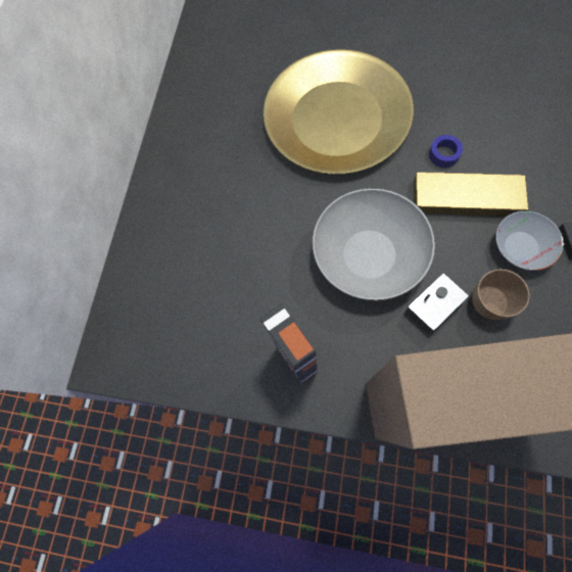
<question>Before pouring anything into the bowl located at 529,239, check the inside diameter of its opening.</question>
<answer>approximately 0.09 m</answer>
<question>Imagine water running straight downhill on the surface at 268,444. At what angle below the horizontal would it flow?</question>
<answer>approximately 0 degrees</answer>
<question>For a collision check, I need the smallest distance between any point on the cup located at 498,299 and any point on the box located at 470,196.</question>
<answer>approximately 0.11 m</answer>
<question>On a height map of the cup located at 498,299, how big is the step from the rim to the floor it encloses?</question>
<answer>approximately 0.05 m</answer>
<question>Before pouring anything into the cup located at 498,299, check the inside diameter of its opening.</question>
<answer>approximately 0.06 m</answer>
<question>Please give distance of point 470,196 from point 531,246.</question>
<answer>approximately 0.12 m</answer>
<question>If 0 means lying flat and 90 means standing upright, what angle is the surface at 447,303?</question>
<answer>approximately 1 degree</answer>
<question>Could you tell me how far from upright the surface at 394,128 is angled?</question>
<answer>approximately 63 degrees</answer>
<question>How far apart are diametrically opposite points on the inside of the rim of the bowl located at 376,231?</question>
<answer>approximately 0.17 m</answer>
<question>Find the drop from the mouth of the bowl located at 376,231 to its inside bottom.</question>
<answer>approximately 0.05 m</answer>
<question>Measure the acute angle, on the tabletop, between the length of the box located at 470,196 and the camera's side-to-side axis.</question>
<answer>approximately 5 degrees</answer>
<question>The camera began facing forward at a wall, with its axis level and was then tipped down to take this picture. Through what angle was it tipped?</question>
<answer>approximately 72 degrees</answer>
